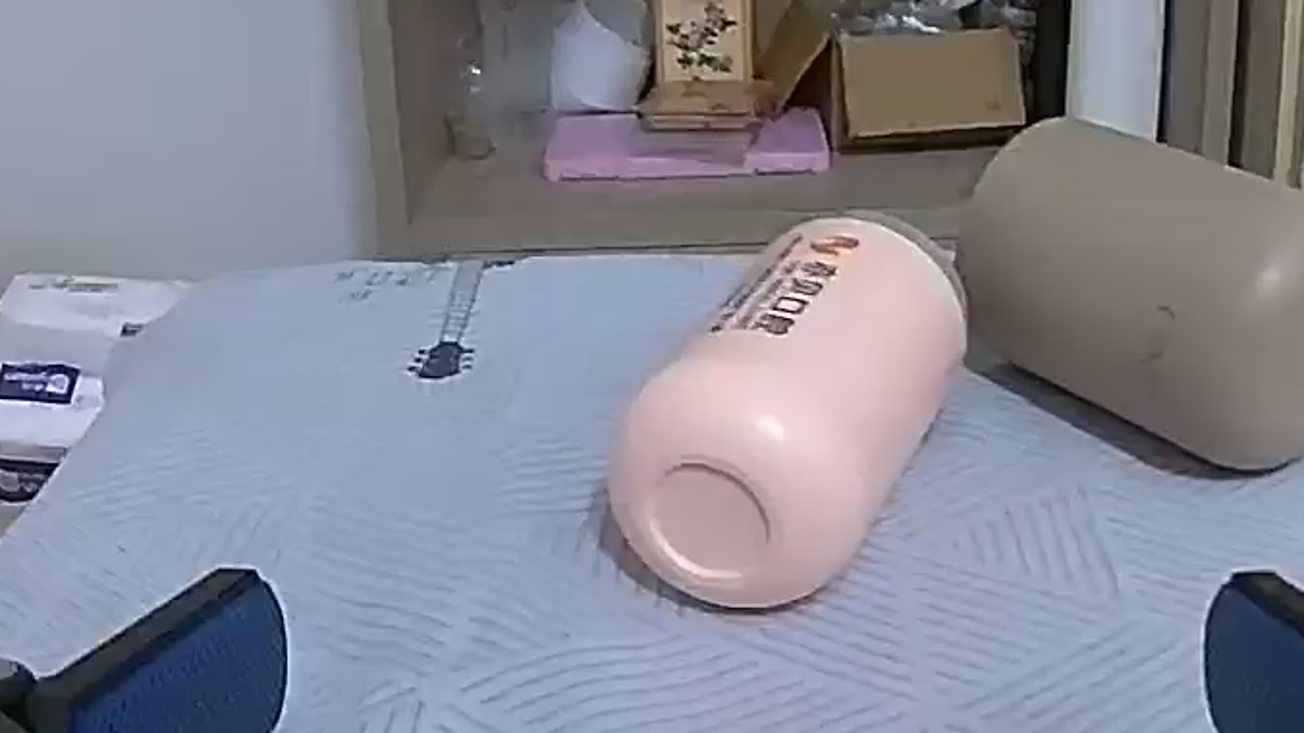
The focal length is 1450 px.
(1) If every pixel's x is replaced by image width minus x, does the pink cup then sit to the left or right of the tan cylinder at pixel (1198, 298)?
Solution: right
(2) If the pink cup rolls and bumps the tan cylinder at pixel (1198, 298), does the tan cylinder at pixel (1198, 298) get pushed left or right as the camera sees it?
Solution: right
(3) With y measured downward from the top of the image, whose center has the higher y number, the tan cylinder at pixel (1198, 298) or the pink cup?
Solution: the pink cup
(4) In top-left-origin pixel coordinates, is the y of the pink cup minus the y of the tan cylinder at pixel (1198, 298) positive or negative?
Solution: positive
